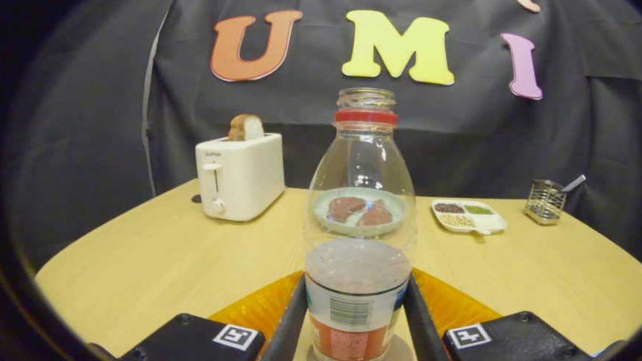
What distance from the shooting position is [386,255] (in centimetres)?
9.7

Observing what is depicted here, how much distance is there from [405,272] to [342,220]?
45 millimetres

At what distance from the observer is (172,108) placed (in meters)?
0.691

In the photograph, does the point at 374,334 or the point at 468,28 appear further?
the point at 468,28

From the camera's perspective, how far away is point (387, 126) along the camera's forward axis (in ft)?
0.338

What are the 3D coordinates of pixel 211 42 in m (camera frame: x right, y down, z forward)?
(-0.419, -0.556, 0.630)

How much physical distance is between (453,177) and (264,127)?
61.0 cm

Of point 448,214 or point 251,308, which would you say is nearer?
point 251,308

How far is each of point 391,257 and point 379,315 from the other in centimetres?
4.0

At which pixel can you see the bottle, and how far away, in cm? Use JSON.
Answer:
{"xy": [358, 232], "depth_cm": 9.6}

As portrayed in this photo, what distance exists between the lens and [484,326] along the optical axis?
2.19 inches

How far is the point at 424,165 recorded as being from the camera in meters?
0.660

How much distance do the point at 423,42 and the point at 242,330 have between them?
829 mm

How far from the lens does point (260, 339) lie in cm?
6.9

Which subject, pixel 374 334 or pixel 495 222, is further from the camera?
pixel 495 222

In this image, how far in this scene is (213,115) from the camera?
0.687 meters

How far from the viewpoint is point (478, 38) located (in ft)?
1.701

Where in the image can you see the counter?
[157,261]

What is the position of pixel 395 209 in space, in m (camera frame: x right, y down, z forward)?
(0.032, 0.015, 0.097)
